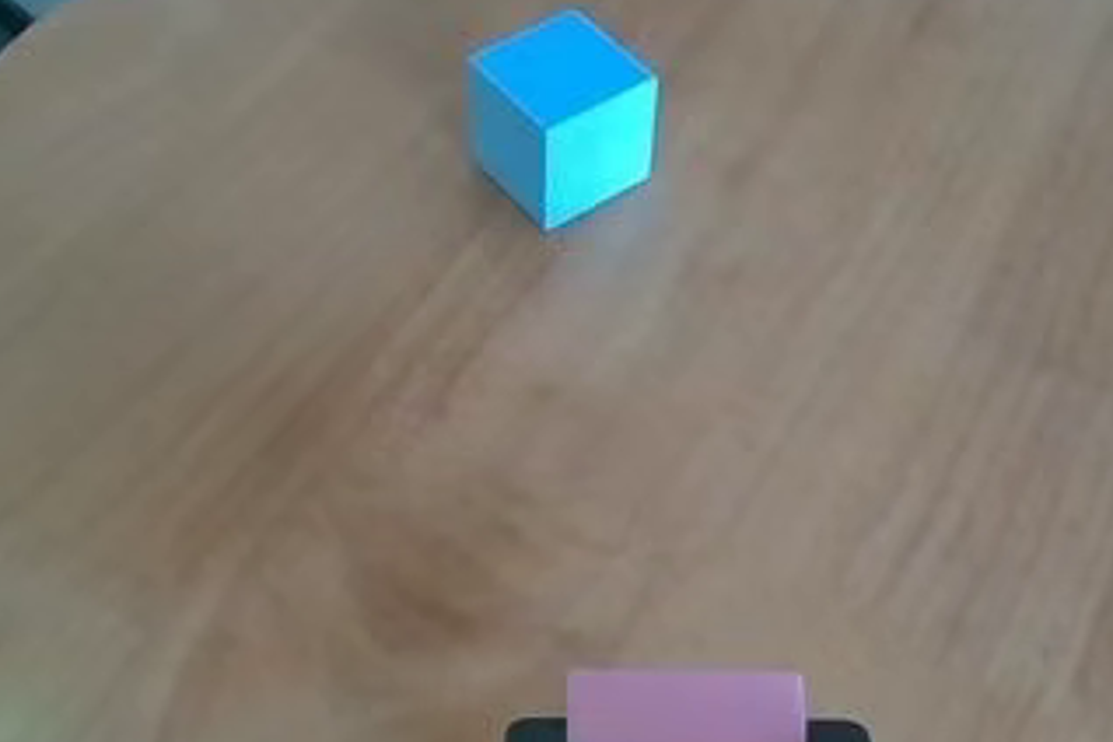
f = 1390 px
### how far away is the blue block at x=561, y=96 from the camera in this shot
296 millimeters

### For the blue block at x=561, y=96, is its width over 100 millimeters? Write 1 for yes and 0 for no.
0

